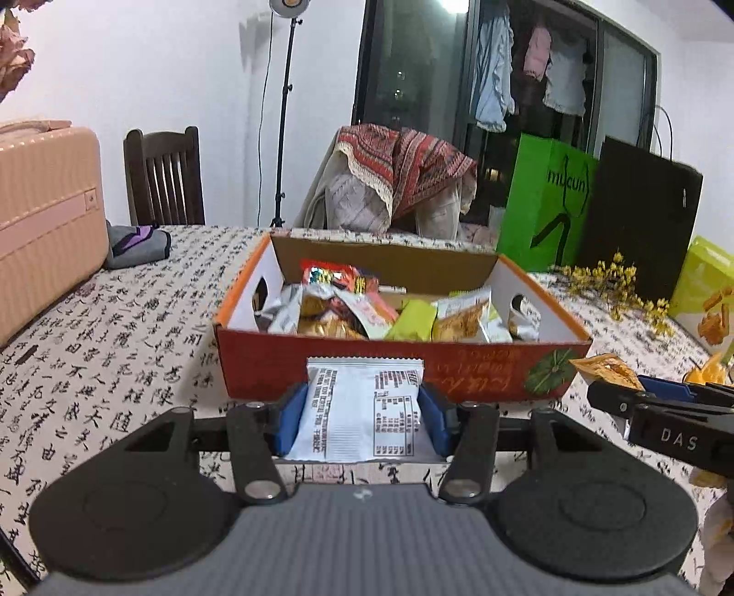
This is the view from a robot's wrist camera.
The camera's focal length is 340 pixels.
From the lens, the white packet at pixel (363, 407) is about 13.3 centimeters away.
In this image, the depth of the patterned tablecloth at pixel (114, 329) is roughly 31.6 centimeters.
The distance between the lens and point (130, 90) is 59.0 centimeters.
The camera is separated from point (573, 173) by 54.7 centimeters.
The depth of point (471, 336) is 29.8 centimeters.
In the comparison between point (220, 322) and point (591, 200), the closer to the camera is point (220, 322).
Of point (254, 355) and point (316, 324), the one sitting further away is point (316, 324).
